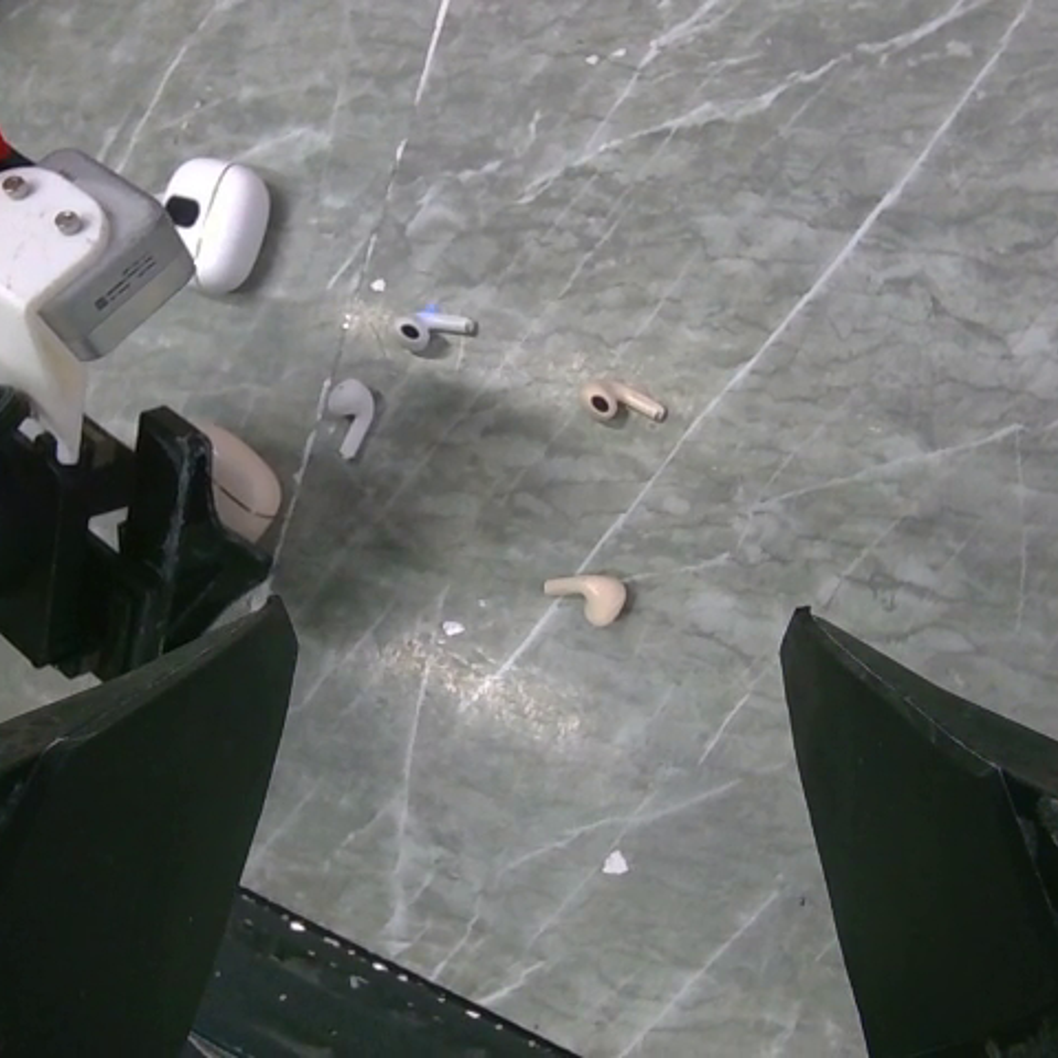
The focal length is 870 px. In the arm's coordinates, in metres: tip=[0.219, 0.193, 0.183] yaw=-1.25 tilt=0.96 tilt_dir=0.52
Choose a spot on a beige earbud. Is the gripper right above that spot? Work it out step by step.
Beige earbud: at (605, 594)
Where the gripper would land: (691, 602)
Error right in the picture ≈ -0.029 m
Error up in the picture ≈ 0.003 m
Picture right, in the arm's axes = (cos(yaw), sin(yaw)) = (cos(-1.25), sin(-1.25)) = (0.315, -0.949)
Picture up, in the arm's axes = (-sin(yaw), cos(yaw)) = (0.949, 0.315)
Move = error right × picture right + error up × picture up = -0.029 × (0.315, -0.949) + 0.003 × (0.949, 0.315) = (-0.006, 0.028) m
Target = tip + move = (0.219, 0.193) + (-0.006, 0.028) = (0.213, 0.221) m
Distance to move = √((-0.006)² + 0.028²) = 0.029 m
Lined up (within 0.02 m)? 0.029 ≥ 0.02, so no
